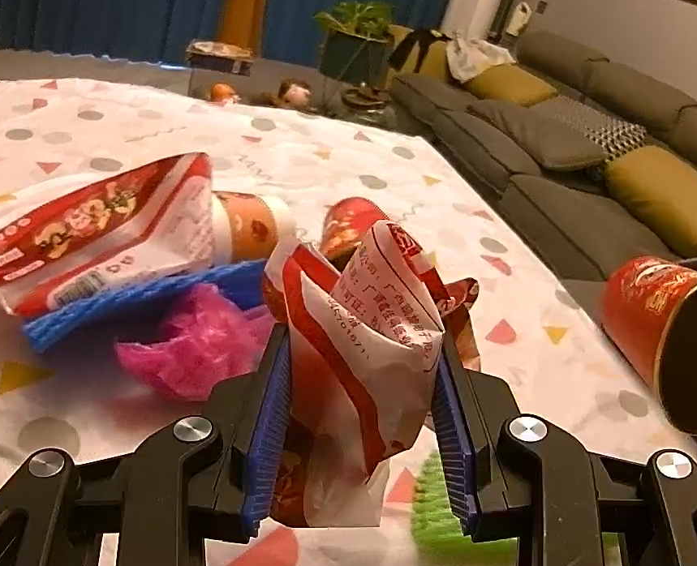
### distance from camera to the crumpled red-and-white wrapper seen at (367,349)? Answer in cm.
10.6 centimeters.

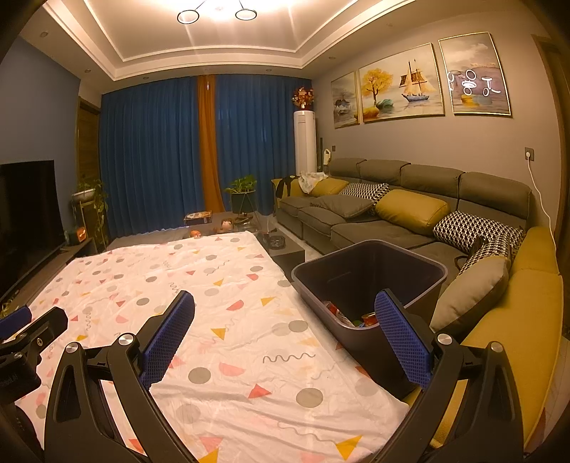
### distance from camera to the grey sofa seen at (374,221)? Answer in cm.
177.7 centimeters.

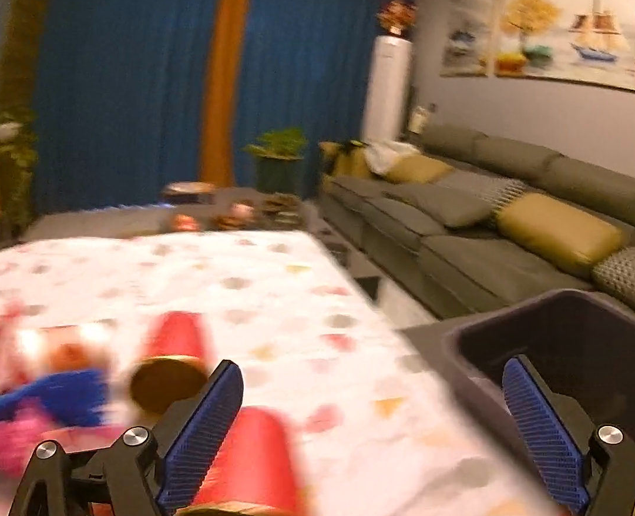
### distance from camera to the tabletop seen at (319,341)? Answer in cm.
36.6 centimeters.

